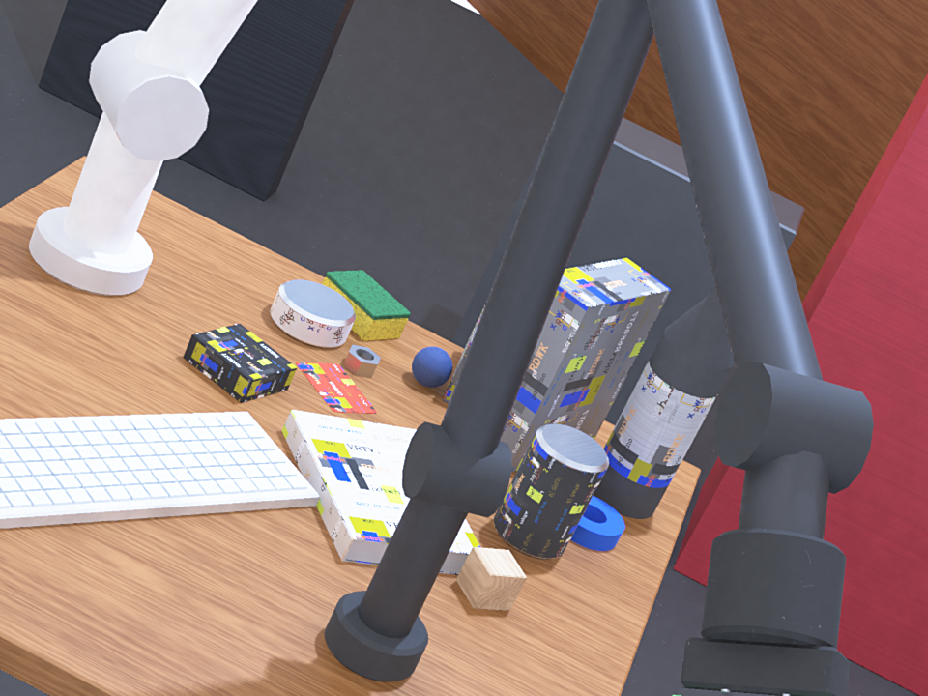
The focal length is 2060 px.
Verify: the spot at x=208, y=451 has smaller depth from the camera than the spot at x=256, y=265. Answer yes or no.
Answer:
Yes.
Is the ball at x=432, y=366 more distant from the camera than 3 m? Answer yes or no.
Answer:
No.
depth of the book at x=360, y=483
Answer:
1.88 m.
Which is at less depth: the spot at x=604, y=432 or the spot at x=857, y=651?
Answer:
The spot at x=604, y=432.
